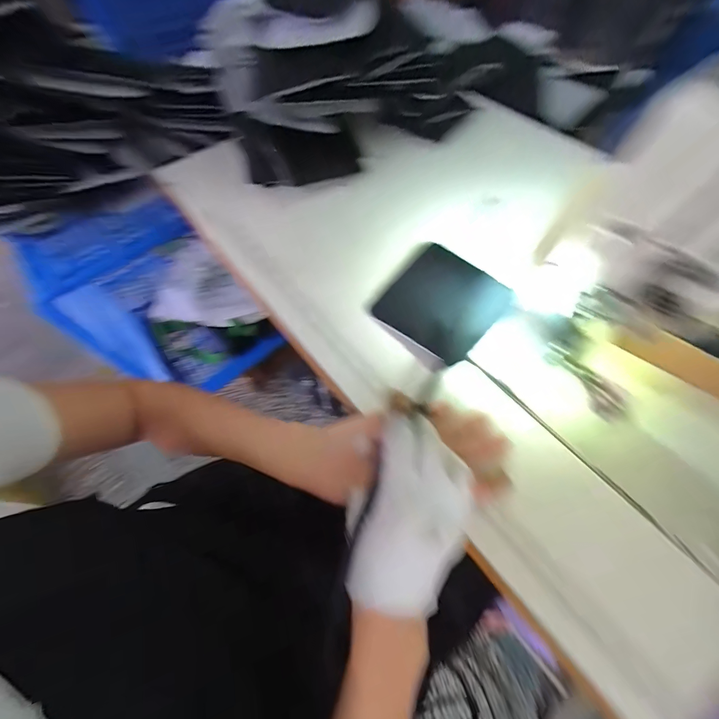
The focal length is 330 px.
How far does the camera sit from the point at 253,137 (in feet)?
1.496

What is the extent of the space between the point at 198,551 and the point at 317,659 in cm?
16.2

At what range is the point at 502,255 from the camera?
0.684 m

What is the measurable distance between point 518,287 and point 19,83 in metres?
0.829

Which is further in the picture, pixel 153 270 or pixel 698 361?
pixel 153 270

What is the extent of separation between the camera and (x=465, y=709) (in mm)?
712

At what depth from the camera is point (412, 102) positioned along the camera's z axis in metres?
0.470

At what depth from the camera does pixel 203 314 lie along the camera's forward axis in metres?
0.878

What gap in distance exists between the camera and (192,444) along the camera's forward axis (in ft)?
1.102

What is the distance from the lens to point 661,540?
248 millimetres

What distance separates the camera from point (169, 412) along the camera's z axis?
1.100ft

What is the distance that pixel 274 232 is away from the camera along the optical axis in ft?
1.793

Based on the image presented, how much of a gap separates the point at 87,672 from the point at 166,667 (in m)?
0.063

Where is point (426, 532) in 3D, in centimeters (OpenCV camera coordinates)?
(4.4, 11.4, 21.5)

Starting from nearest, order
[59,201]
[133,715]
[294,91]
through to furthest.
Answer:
[133,715]
[294,91]
[59,201]

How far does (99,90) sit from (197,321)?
54.5cm

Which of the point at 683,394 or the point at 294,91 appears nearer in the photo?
the point at 683,394

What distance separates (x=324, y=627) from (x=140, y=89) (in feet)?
2.259

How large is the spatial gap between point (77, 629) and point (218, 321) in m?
0.691

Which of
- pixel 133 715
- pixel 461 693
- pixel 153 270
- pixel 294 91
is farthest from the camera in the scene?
pixel 153 270

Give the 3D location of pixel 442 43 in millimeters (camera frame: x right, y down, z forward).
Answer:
(105, -398, 410)

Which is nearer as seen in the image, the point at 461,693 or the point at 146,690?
the point at 146,690

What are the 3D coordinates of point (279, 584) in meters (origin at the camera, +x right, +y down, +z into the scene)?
(-0.086, 0.244, 0.353)
